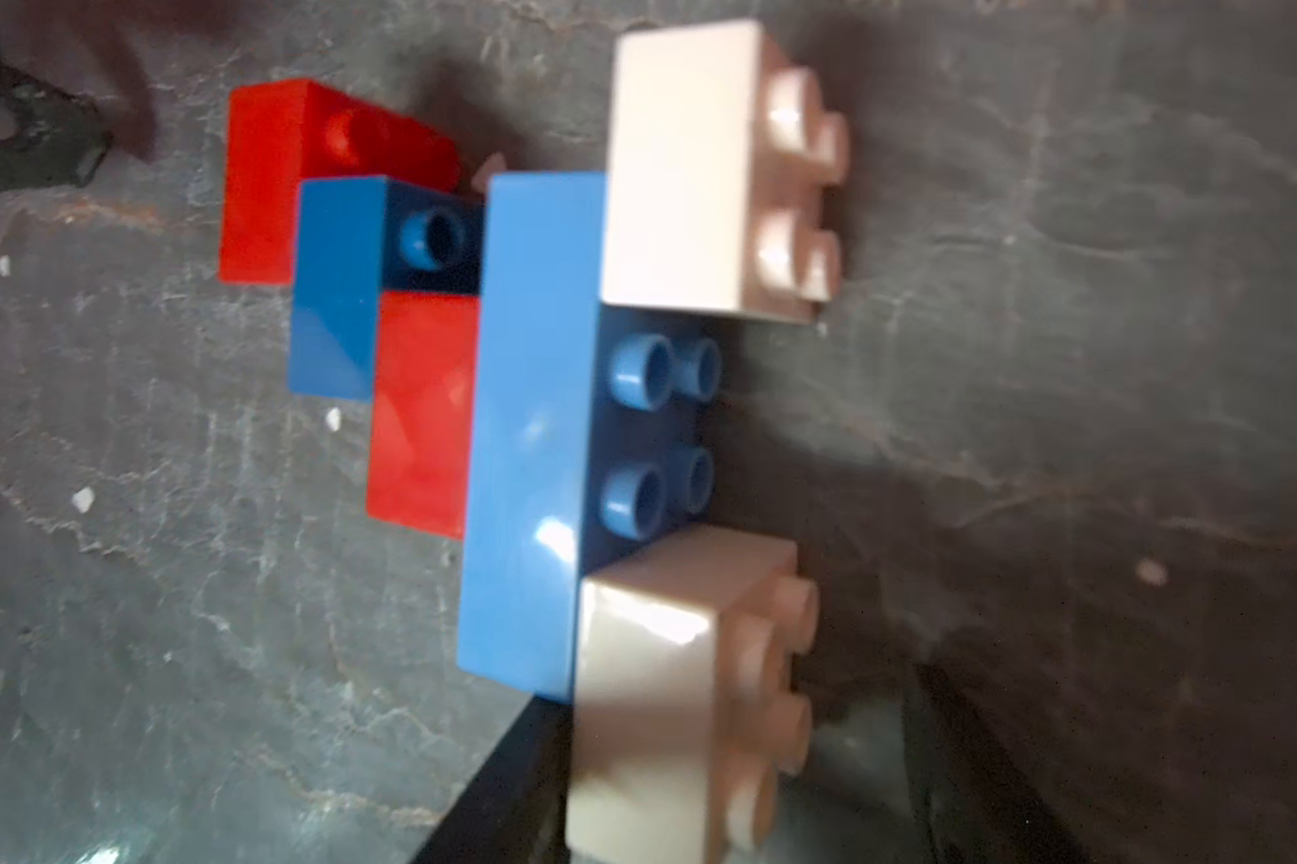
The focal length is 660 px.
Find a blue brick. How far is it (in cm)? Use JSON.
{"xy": [565, 450], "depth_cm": 8.6}
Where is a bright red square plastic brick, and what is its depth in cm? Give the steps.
Position in the image: (414, 469)
Endpoints: (414, 527), (431, 293)
Span in the image = √((431 - 414)² + (527 - 293)²) = 235 px
Actual span ≈ 3.4 cm
Distance = focal length · actual span / span in the image = 660 · 3.4 / 235 = 9.5 cm
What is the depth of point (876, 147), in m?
0.10
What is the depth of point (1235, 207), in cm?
8.5
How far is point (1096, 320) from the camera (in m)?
0.09
